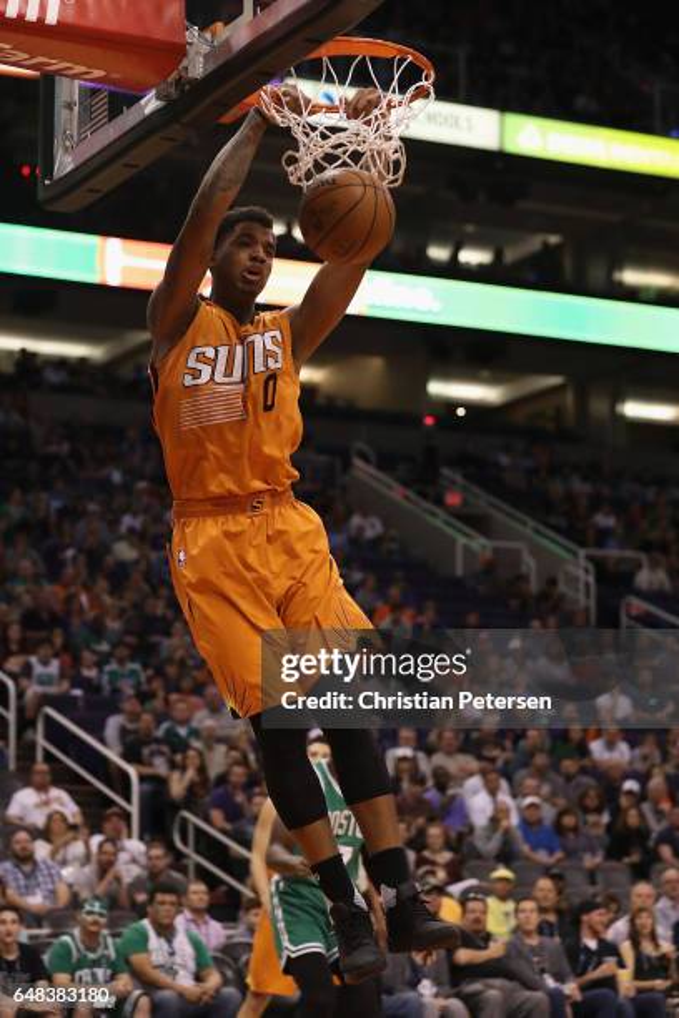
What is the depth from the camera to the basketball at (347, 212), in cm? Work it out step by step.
Opposite edges: (348, 169), (347, 265)
Real size parallel to the image plane ≈ 29.1 cm
Size in the image = sqrt((348 - 347)^2 + (265 - 169)^2) = 96 px
Focal length ≈ 1760 px
Depth = focal length * real size / size in the image = 1760 * 29.1 / 96 = 533.5 cm
